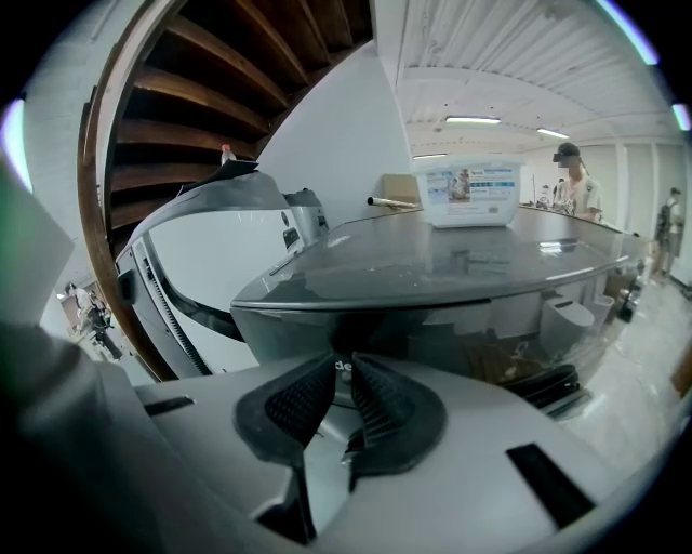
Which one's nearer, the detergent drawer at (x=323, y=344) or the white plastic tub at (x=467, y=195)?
detergent drawer
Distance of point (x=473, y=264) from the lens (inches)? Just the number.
4.4
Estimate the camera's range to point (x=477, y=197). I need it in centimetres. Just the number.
17.0
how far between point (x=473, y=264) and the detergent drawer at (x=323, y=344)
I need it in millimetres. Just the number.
132
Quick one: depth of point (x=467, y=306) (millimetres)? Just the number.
87
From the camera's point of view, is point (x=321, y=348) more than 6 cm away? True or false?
true
